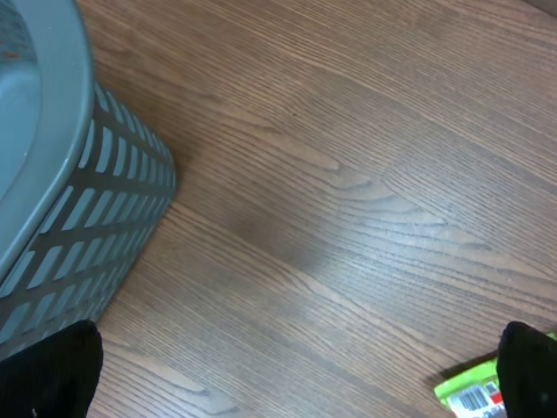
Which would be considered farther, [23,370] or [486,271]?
[486,271]

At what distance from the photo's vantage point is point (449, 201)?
0.398 m

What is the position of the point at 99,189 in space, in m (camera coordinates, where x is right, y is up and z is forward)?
(-0.100, 0.011, 0.214)

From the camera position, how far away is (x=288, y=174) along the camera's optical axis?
41.1cm

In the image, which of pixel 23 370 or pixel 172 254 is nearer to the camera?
pixel 23 370

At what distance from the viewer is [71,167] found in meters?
0.156

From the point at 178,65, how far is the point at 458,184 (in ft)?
1.097

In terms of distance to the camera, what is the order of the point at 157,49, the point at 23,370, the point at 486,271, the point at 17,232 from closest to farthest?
1. the point at 23,370
2. the point at 17,232
3. the point at 486,271
4. the point at 157,49

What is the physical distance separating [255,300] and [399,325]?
157 mm

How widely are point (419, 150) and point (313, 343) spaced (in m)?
0.238

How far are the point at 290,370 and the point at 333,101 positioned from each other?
0.296 m

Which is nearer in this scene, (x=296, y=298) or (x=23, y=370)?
(x=23, y=370)

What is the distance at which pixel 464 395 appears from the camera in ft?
1.230

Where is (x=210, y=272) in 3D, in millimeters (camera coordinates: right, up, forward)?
(-74, -69, 414)

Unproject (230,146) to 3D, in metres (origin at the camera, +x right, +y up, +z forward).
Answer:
(-0.052, 0.068, 0.416)

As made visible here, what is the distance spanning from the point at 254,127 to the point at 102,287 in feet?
0.717

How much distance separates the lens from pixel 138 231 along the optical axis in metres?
0.336

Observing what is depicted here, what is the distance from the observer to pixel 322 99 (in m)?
0.411

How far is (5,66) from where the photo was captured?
400mm

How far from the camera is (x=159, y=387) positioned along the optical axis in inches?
16.35

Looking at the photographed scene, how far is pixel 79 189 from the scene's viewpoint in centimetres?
19.3

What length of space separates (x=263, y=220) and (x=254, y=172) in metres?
0.053

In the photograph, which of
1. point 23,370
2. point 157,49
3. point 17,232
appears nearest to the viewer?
point 23,370
